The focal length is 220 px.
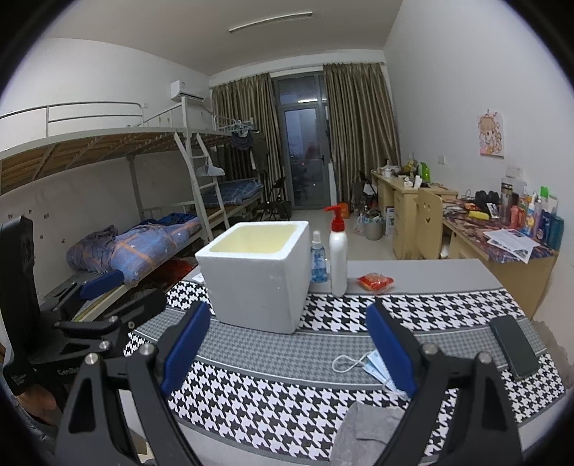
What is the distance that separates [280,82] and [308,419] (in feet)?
14.760

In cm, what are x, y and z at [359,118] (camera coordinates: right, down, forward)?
(122.1, -213.7, 316.5)

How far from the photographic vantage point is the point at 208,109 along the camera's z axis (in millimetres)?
3513

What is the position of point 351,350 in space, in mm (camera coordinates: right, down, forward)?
(106, 178, 327)

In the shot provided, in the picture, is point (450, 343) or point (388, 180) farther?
point (388, 180)

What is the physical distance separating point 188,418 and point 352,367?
10.35 inches

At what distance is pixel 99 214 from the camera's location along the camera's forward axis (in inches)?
66.78

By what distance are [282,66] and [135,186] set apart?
3211 mm

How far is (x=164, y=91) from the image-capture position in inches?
93.20

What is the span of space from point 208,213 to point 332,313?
238.5 cm

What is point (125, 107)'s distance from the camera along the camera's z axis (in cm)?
177.6

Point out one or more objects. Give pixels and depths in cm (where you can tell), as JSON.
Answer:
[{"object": "black phone", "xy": [513, 346]}, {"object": "grey rag", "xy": [369, 434]}, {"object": "white foam box", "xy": [256, 276], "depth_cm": 34.3}, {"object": "blue face mask", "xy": [373, 364], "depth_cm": 28.4}]

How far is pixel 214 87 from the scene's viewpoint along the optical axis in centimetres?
341.1

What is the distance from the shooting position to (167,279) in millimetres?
1821

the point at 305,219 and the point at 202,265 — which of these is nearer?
the point at 202,265

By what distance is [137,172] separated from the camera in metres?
2.193

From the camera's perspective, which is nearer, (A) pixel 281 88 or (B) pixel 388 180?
(B) pixel 388 180

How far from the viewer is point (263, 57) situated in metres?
2.934
